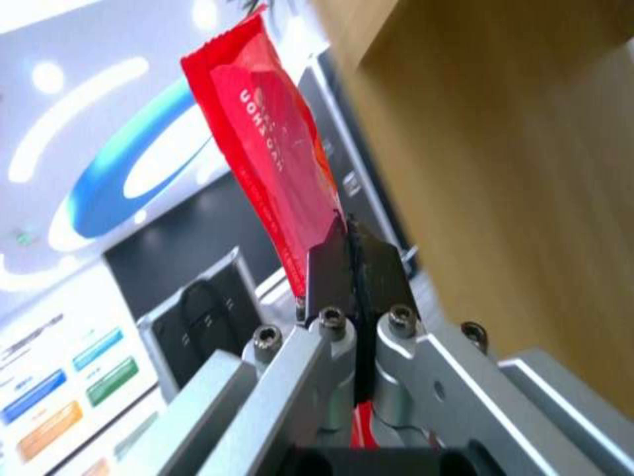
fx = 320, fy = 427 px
So is the surface at [598, 142] further from the camera than 80 centimeters, would you say? Yes or no? no
